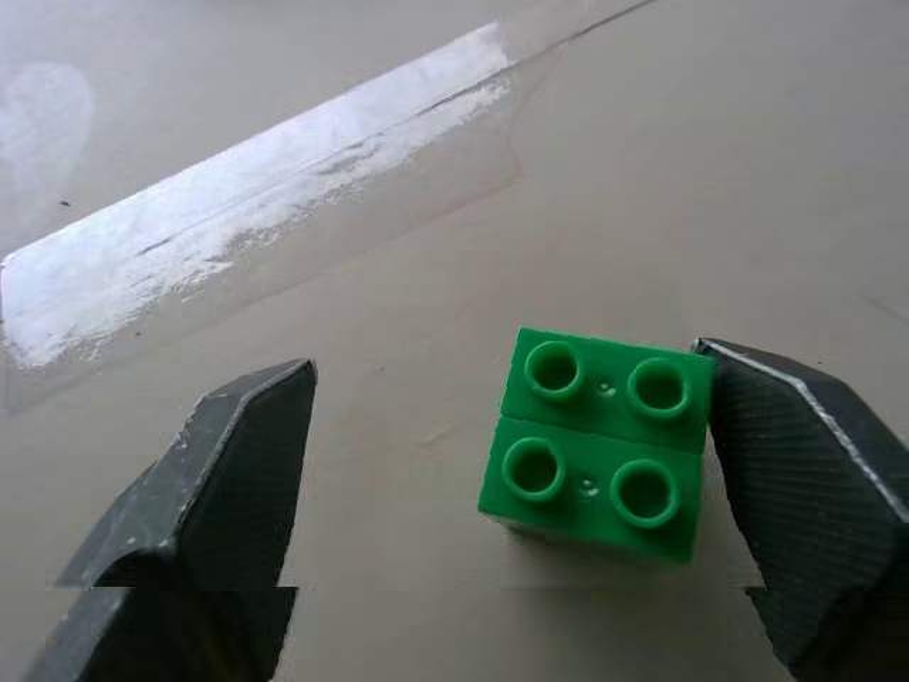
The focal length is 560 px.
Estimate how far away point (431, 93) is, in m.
0.153
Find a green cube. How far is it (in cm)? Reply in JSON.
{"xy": [597, 444], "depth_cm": 8.8}
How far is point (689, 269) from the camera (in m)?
0.124
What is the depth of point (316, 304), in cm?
13.8
